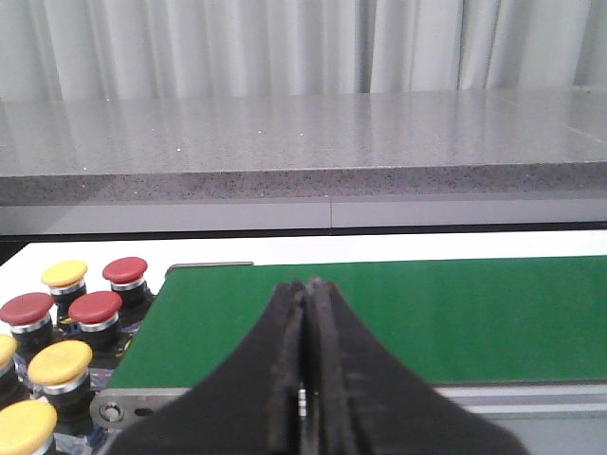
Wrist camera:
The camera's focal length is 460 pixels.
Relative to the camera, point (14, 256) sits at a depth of 60.5 cm.
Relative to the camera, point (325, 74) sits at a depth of 120.9 cm.
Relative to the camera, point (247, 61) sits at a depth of 118.6 cm.
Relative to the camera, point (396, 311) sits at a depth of 34.8 cm.
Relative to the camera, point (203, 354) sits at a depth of 31.2 cm.
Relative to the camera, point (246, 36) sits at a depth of 115.8 cm.
